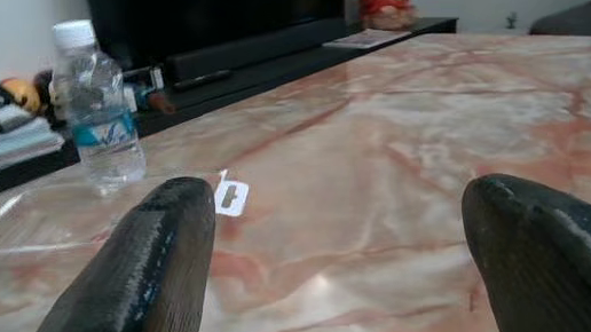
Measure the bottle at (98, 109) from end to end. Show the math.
Real size ≈ 13.3 cm
Edges: (67, 22), (125, 183)
Size in the image = √((125 - 67)² + (183 - 22)²) = 171 px
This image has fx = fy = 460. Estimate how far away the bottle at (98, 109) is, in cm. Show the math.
Distance = focal length · real size / size in the image = 460 · 13.3 / 171 = 35.8 cm
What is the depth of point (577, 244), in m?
0.063
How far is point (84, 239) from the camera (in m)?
0.337
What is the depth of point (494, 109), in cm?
45.8
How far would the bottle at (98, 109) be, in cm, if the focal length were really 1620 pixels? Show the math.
Distance = focal length · real size / size in the image = 1620 · 13.3 / 171 = 126.0 cm
